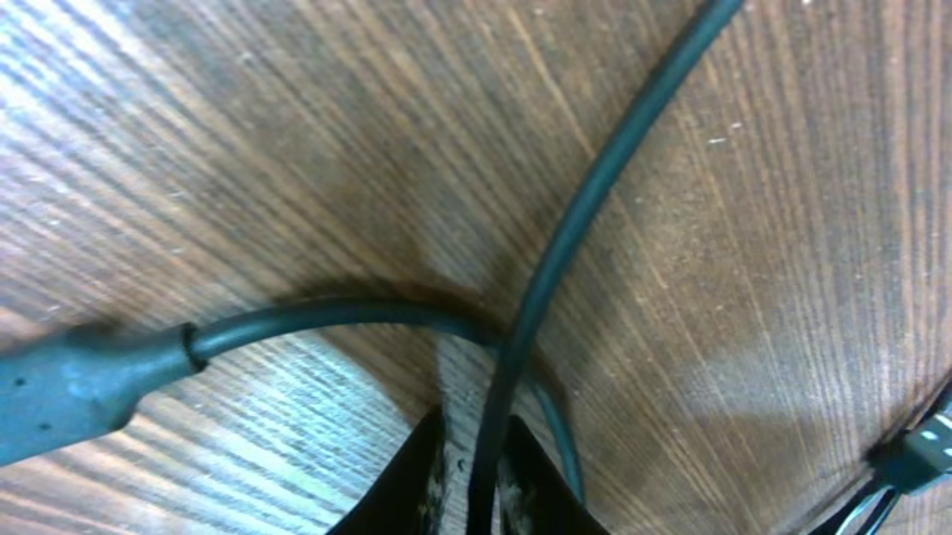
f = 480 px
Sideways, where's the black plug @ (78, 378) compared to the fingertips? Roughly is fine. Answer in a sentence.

The sideways correction needed to align the end effector with the black plug @ (78, 378) is 2in to the left.

